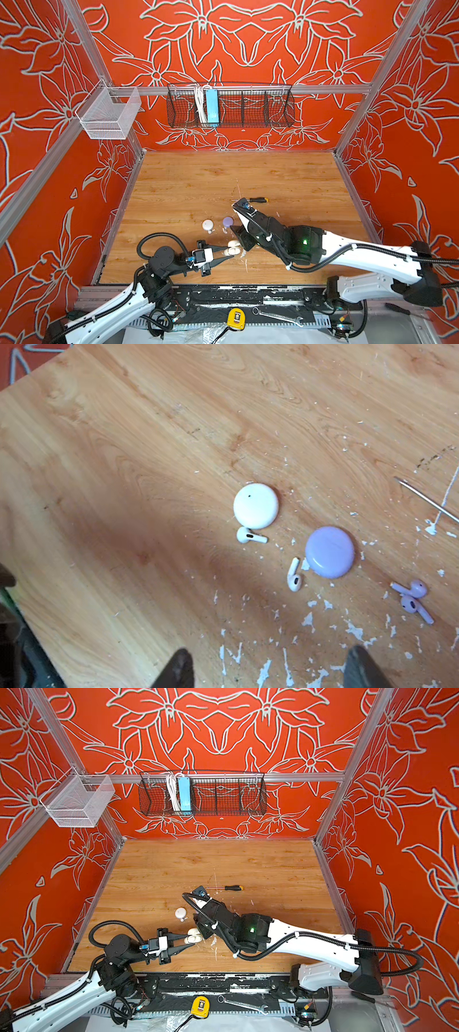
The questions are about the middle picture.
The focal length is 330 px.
real distance the round white case @ [255, 505] to the round lilac case @ [329, 552] (inches) ... 4
width of the round white case @ [255, 505] in scene (inches) ... 2
grip width for the round lilac case @ [329, 552] (inches) ... 2
range to the round white case @ [255, 505] (inches) ... 14
